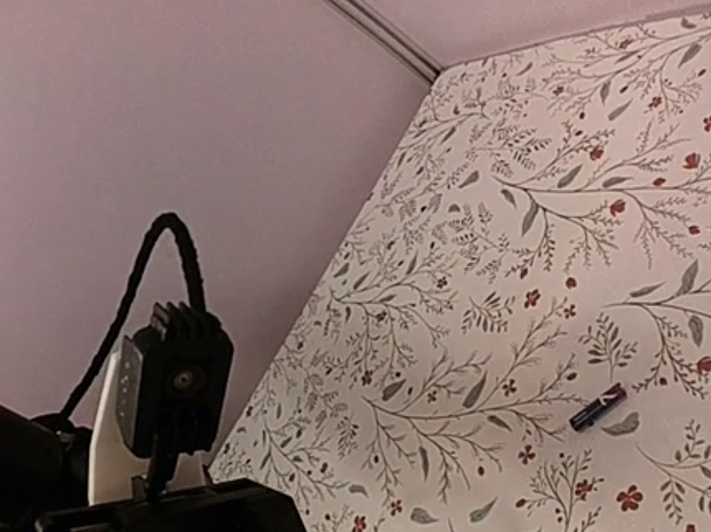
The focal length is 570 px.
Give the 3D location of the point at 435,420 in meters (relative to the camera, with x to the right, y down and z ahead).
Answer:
(0.071, 0.133, 0.475)

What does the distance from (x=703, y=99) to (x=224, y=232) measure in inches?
24.28

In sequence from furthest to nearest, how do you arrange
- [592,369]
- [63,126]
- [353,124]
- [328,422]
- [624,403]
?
[353,124] → [63,126] → [328,422] → [592,369] → [624,403]

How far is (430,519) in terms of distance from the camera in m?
0.414

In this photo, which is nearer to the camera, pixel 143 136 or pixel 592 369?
pixel 592 369

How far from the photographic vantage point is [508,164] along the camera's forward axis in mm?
584

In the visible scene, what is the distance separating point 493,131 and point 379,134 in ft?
0.889

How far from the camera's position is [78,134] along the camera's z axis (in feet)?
2.216

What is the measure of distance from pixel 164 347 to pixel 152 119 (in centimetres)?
62.5

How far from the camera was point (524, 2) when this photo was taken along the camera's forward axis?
0.624 meters

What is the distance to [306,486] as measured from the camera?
1.845 ft

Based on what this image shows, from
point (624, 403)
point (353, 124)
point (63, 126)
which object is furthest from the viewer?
point (353, 124)

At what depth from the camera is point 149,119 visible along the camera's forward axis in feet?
2.354

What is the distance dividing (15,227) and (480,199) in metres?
0.581

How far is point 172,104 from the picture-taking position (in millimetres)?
729

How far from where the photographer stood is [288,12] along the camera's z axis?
79.1cm

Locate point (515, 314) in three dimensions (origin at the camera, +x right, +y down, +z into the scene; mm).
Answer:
(136, 40, 467)

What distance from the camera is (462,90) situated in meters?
0.756

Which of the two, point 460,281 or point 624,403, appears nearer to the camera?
point 624,403

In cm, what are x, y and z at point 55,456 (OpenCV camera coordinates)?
(-14.3, 9.2, 23.4)

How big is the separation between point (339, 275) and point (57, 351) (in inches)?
15.93

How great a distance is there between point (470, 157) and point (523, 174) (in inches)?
4.21

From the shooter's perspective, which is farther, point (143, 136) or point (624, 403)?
point (143, 136)
